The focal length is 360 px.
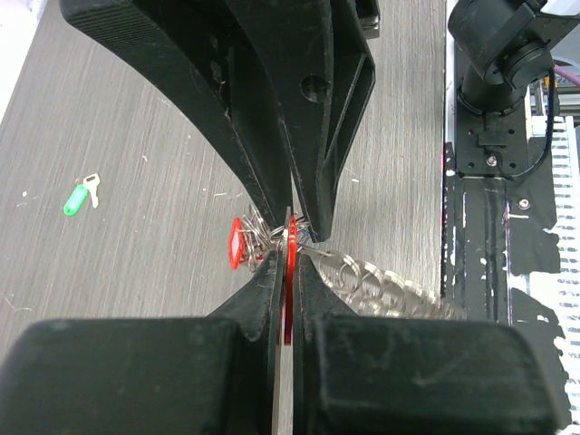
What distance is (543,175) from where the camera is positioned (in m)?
0.36

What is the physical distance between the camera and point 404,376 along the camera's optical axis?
31 millimetres

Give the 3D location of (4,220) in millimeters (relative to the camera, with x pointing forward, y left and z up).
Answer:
(535, 435, -2)

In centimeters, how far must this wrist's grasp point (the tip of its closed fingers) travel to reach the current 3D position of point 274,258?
1.9

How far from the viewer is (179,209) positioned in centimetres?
46.5

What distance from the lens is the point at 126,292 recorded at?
17.68 inches

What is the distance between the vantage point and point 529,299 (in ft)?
1.11

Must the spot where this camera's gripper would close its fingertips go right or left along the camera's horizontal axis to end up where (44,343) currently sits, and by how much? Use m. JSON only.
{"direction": "left", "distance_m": 0.021}

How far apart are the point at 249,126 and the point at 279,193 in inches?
1.37

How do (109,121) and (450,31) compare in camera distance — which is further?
(109,121)

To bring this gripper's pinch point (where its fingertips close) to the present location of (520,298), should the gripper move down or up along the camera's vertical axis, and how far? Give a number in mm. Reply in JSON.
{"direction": "down", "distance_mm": 60}

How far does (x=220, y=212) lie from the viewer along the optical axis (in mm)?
449

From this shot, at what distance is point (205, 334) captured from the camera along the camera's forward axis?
1.32 inches

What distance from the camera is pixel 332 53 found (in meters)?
0.10

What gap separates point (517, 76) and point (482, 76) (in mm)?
27

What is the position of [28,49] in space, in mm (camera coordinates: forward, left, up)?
(640, 477, 310)

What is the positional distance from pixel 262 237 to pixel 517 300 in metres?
0.29

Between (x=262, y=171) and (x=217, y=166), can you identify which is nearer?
(x=262, y=171)

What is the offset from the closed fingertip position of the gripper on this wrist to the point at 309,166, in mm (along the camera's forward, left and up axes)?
(-21, -9, 36)

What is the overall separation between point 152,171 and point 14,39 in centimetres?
42.8

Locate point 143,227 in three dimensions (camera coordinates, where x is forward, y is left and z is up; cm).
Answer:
(47.1, 19.5, -1.1)

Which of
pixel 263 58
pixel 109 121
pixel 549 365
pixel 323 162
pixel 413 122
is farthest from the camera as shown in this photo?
pixel 109 121

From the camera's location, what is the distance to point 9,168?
0.56 meters

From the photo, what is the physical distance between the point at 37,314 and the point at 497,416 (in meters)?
0.58

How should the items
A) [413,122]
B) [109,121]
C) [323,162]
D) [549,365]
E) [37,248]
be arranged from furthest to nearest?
[109,121]
[37,248]
[413,122]
[549,365]
[323,162]

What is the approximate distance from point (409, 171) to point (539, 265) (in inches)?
6.29

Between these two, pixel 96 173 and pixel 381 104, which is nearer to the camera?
pixel 381 104
